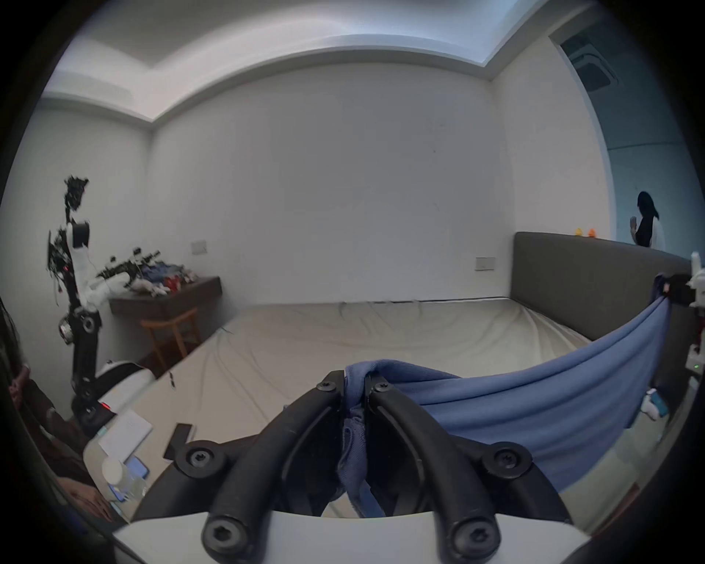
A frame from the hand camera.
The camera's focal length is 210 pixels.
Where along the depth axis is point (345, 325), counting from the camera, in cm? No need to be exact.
about 108 cm
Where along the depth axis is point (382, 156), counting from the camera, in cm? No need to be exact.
about 118 cm
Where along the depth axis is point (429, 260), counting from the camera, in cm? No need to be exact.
about 132 cm
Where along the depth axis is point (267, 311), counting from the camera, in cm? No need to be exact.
about 130 cm
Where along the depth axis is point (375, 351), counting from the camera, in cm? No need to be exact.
about 82 cm
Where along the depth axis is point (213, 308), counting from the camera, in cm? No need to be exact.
about 149 cm
